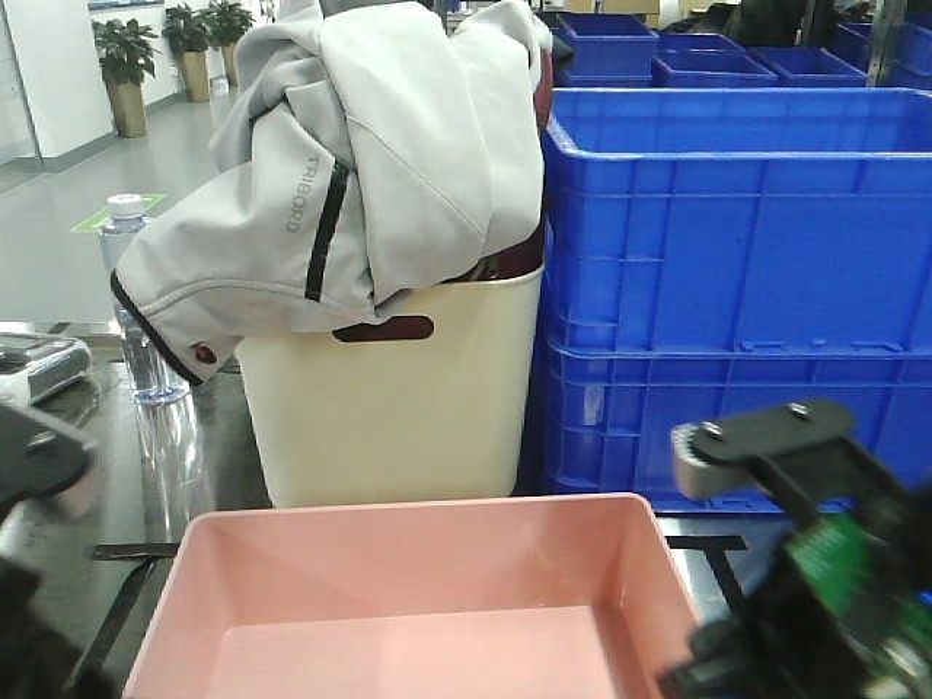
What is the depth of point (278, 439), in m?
0.589
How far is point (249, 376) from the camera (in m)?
0.572
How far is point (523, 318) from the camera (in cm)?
56.4
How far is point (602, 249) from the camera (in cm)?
54.1
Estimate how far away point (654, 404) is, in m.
0.602
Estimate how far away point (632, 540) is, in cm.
52.7
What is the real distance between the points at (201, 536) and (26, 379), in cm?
40.6
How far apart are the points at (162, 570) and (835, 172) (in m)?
0.608
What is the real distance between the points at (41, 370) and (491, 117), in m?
0.596
